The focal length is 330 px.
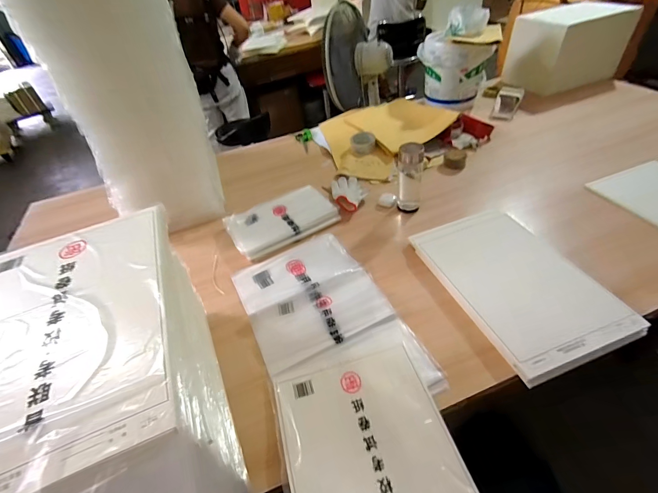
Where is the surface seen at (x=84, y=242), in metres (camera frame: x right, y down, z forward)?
(-0.364, -0.005, 0.488)

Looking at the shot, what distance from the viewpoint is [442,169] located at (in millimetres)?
1093

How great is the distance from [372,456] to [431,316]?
0.30 meters

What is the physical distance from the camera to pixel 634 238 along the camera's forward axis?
794 millimetres

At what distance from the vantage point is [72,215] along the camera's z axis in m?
0.89

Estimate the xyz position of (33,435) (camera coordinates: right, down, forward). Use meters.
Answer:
(-0.261, 0.167, 0.287)

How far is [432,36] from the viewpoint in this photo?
129.2 centimetres

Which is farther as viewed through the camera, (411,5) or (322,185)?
(411,5)

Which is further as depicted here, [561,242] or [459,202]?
[459,202]

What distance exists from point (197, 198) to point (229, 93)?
1479mm

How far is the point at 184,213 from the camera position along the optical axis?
0.97 meters

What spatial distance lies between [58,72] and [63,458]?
2.401ft

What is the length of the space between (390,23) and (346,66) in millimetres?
1143

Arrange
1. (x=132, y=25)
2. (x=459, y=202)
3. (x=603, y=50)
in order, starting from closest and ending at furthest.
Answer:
(x=132, y=25), (x=459, y=202), (x=603, y=50)

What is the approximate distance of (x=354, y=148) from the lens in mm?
1187

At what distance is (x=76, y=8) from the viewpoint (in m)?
0.64

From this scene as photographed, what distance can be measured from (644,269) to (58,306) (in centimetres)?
111.8

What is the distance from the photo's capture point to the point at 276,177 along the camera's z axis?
1200mm

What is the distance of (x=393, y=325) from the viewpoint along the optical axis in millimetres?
683

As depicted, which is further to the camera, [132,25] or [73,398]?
[132,25]

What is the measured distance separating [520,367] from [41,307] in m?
0.71

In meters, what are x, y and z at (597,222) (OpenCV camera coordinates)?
(0.688, -0.061, 0.851)

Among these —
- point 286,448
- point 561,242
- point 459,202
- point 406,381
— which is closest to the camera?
point 286,448
